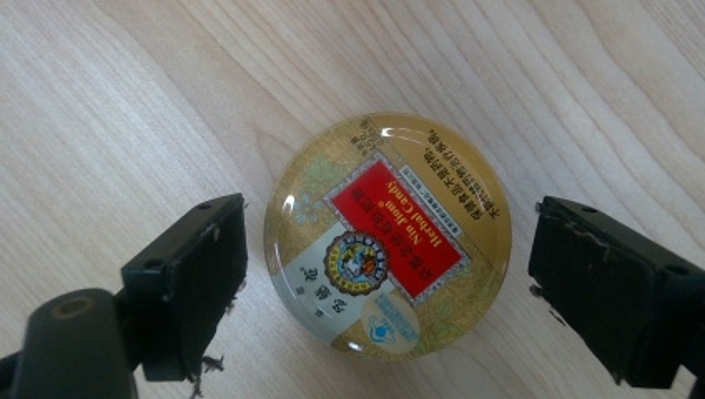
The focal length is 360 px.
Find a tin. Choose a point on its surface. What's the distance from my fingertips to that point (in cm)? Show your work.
Where the fingertips would meet: pixel (380, 220), depth ≈ 11.2 cm
Tin: pixel (386, 233), depth ≈ 10.1 cm
Ahead = object depth − fingertip depth = 10.1 − 11.2 = -1.1 cm
Right of the fingertips ≈ 0.1 cm
Down from the fingertips ≈ 0.3 cm
Straight-line distance = √(ahead² + right² + down²) = √((-1.1)² + 0.1² + 0.3²) = 1.1 cm
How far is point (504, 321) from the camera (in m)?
0.126
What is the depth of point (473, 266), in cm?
10.2
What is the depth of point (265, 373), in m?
0.125
